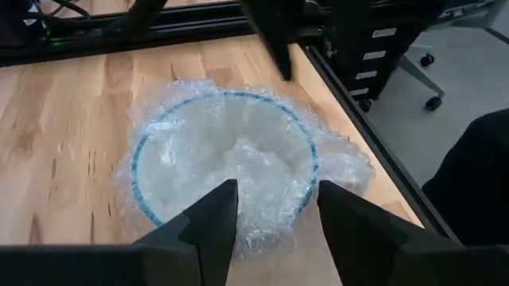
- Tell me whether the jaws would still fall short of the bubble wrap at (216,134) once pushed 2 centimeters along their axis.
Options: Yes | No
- Yes
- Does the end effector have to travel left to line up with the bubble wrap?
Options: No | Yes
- Yes
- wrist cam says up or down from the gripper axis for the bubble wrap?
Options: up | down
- up
